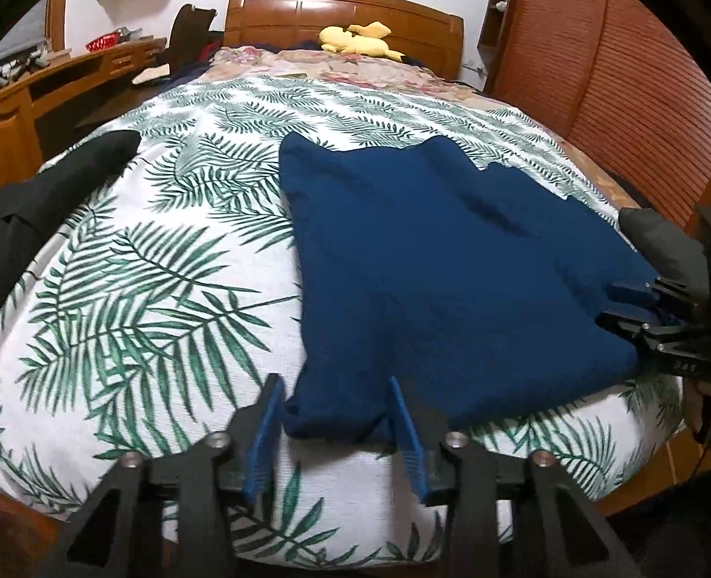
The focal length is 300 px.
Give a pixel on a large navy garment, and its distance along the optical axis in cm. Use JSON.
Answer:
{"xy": [440, 272], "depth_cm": 18.2}

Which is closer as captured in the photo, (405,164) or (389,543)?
(389,543)

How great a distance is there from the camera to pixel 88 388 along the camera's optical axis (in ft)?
0.31

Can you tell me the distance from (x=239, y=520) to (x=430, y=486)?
3.12 inches

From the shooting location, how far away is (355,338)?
0.434 ft

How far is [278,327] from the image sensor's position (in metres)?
0.15

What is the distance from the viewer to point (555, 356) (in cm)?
14.9

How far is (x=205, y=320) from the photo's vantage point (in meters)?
0.14

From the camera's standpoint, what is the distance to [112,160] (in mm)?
234

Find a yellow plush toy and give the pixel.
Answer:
[356, 39]

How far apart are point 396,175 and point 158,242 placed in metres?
0.22

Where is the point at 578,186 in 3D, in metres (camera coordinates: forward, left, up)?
(0.531, -0.518, 0.242)

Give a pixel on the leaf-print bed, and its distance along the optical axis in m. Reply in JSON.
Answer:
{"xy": [144, 297], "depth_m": 0.142}

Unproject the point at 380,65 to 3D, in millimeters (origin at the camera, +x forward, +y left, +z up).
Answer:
(1209, -143, 1122)

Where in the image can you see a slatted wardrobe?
(612,76)

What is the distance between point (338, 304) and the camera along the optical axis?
0.476ft

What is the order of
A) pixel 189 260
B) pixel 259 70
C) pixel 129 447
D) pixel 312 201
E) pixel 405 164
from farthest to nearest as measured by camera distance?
pixel 259 70 → pixel 405 164 → pixel 312 201 → pixel 189 260 → pixel 129 447

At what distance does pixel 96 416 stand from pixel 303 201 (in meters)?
0.19

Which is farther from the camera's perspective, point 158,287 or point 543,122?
point 543,122

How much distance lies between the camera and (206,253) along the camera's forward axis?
182 millimetres

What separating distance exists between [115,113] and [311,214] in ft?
4.04

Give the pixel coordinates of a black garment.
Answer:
(21,223)
